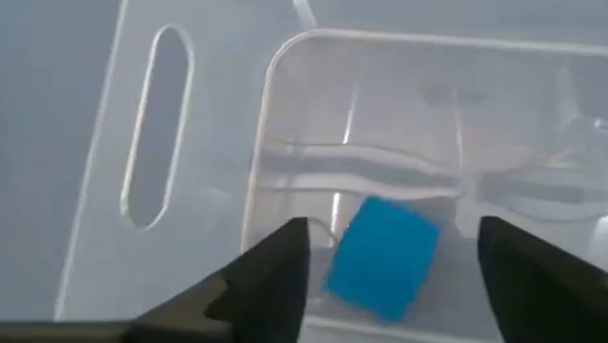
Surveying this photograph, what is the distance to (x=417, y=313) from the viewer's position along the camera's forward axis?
0.16m

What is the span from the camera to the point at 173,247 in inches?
5.61

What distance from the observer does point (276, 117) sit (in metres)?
0.18

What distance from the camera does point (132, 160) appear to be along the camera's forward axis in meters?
0.12

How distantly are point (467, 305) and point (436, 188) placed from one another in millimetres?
45

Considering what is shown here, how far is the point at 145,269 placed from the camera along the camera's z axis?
12.9 cm

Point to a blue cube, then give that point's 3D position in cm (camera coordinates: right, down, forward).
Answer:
[381, 257], at (2.8, 3.1, 15.3)

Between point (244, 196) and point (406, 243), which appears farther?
point (244, 196)

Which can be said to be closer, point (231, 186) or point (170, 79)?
point (231, 186)

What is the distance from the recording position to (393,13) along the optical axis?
167 mm

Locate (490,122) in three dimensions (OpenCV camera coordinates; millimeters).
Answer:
(74, -19, 162)

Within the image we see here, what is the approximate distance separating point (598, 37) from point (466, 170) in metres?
0.07

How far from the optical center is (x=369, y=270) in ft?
0.50

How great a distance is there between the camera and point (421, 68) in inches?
6.78

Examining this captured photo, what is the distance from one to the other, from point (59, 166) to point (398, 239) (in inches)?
6.07

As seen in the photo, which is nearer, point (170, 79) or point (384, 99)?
point (384, 99)

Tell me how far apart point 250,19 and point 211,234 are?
83 mm

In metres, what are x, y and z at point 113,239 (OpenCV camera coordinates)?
(-0.049, 0.018, 0.117)

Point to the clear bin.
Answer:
[202,172]
